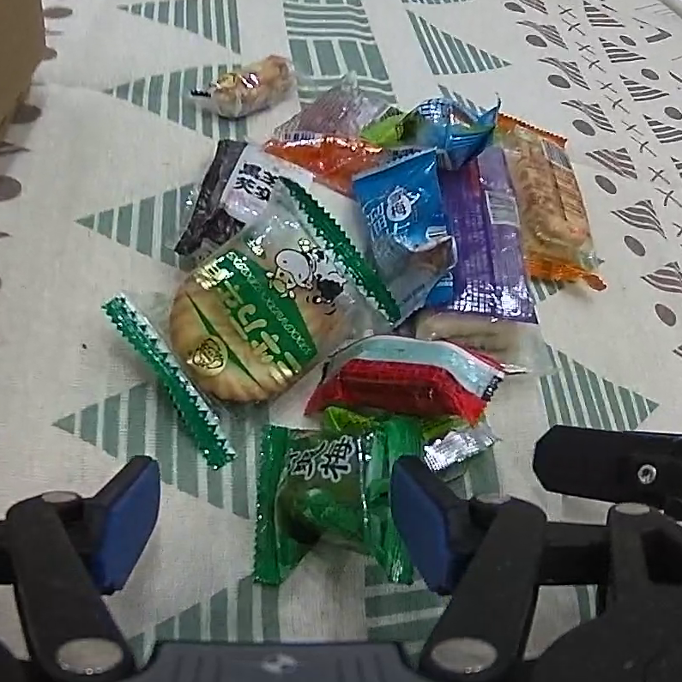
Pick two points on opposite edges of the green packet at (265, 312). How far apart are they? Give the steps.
True span ≈ 7.7 cm
Endpoints: (162, 385), (355, 249)
Span in pixels = sqrt((355 - 162)^2 + (385 - 249)^2) = 236 px
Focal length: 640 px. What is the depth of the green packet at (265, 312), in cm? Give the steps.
Distance = focal length * true span / span in pixels = 640 * 7.7 / 236 = 20.9 cm
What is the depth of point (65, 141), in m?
0.259
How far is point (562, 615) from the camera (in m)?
0.191
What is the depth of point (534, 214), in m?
0.277
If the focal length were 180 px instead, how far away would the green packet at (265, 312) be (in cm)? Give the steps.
Distance = focal length * true span / span in pixels = 180 * 7.7 / 236 = 5.9 cm
